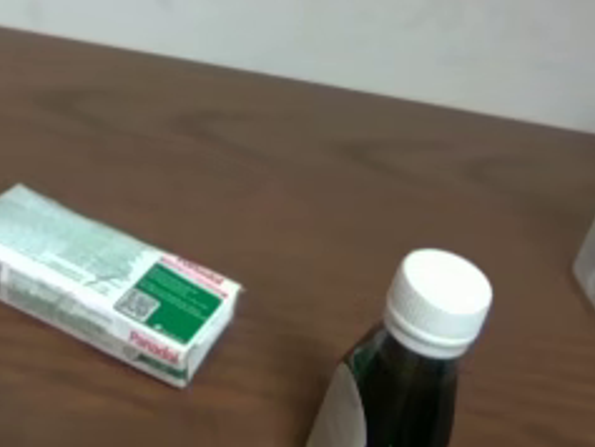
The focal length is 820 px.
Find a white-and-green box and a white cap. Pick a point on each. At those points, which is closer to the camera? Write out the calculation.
White-and-green box: at (136, 300), depth: about 33.5 cm
White cap: at (438, 305), depth: about 24.2 cm
Comparison: 24.2 < 33.5
Closer: white cap
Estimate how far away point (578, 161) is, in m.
0.636
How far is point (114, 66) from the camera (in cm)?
58.1
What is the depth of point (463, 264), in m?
0.257
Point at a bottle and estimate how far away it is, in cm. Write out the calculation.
Pixel: (382, 425)
Edges: (333, 380), (450, 426)
Span in the image = sqrt((450 - 333)^2 + (426 - 380)^2) = 126 px
Actual span: about 4.2 cm
Depth = focal length * actual span / span in the image = 820 * 4.2 / 126 = 27.3 cm
